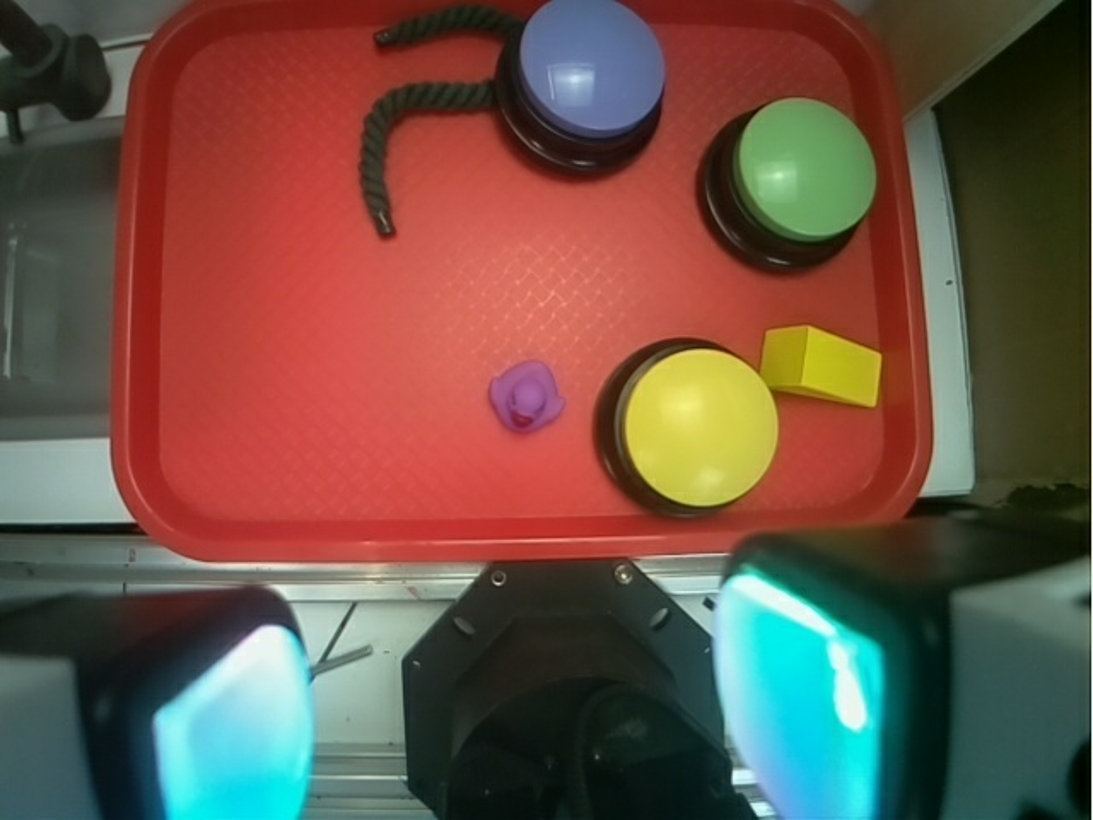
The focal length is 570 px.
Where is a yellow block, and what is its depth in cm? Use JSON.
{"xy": [824, 364], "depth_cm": 26.6}
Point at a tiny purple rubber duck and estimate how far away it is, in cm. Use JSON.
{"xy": [526, 397], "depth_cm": 25.5}
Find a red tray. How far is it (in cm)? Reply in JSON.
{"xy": [275, 376], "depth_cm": 28.0}
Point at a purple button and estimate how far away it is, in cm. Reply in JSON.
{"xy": [590, 76], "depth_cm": 25.7}
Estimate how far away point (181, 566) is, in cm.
27.8
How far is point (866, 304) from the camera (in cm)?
29.0
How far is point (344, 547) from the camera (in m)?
0.261
